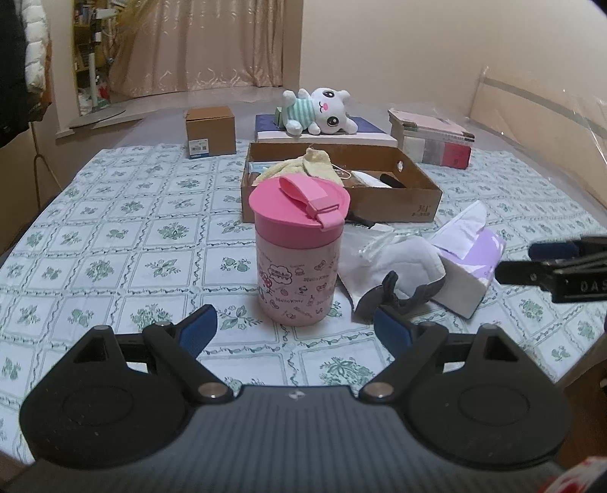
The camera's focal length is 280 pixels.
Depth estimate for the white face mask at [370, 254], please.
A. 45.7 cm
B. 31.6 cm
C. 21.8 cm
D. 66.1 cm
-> B. 31.6 cm
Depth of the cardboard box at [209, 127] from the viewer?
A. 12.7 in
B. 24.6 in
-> B. 24.6 in
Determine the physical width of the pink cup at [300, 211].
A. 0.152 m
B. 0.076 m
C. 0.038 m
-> B. 0.076 m
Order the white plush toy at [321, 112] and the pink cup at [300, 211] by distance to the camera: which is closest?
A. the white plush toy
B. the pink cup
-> B. the pink cup
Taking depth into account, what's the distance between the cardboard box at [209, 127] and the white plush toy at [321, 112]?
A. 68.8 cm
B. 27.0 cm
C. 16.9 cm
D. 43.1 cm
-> B. 27.0 cm
